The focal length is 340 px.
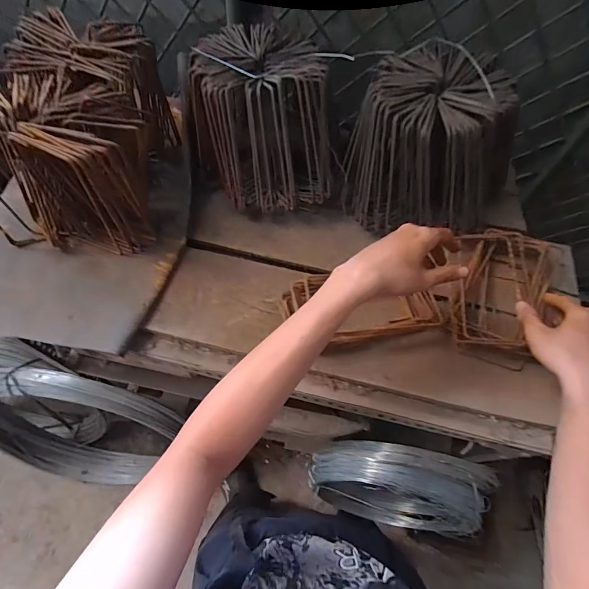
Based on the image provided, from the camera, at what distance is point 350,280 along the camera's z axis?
33.1 cm

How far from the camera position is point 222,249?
595 millimetres

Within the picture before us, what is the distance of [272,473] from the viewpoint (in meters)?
1.34

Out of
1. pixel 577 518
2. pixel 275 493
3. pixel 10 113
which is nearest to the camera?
pixel 577 518

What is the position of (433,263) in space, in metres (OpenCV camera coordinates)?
(0.175, -0.039, 0.430)

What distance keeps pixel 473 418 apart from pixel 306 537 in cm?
27.3

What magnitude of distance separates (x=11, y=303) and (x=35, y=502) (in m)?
1.21

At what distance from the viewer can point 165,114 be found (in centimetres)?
67.0

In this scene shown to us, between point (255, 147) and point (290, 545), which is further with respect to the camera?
point (255, 147)

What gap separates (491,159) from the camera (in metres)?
0.50

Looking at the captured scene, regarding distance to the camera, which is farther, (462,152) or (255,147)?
(255,147)

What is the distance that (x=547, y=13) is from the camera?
25.08 inches

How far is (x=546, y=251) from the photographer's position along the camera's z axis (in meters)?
0.54

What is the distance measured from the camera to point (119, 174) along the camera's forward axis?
17.85 inches

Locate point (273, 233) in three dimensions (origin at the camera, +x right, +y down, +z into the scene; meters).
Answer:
(-0.039, -0.112, 0.625)

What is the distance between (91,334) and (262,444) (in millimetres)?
1067

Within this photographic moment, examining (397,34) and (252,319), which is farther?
(397,34)

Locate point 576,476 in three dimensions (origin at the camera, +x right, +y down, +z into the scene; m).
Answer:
(0.270, 0.175, 0.326)

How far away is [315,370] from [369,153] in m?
0.35

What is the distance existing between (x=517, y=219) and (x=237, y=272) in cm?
54.0

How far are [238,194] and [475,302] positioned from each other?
43.6 centimetres

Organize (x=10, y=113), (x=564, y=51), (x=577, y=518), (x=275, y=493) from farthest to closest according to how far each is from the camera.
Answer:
(x=275, y=493), (x=564, y=51), (x=10, y=113), (x=577, y=518)

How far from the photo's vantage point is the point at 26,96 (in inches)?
17.58
